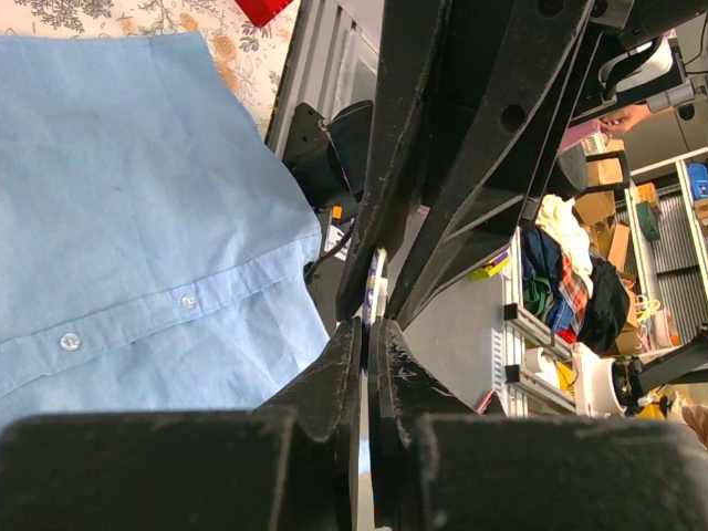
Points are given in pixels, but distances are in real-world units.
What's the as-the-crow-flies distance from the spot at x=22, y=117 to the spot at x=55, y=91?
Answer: 0.037 m.
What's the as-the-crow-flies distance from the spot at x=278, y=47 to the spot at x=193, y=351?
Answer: 0.374 m.
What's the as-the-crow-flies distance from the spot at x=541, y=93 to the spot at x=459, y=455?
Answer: 0.134 m.
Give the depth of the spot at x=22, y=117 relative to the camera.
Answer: 0.336 m.
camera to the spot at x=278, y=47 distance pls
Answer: 0.563 m.
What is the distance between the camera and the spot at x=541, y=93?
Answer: 0.138 m.
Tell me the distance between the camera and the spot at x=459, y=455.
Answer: 0.031 m.
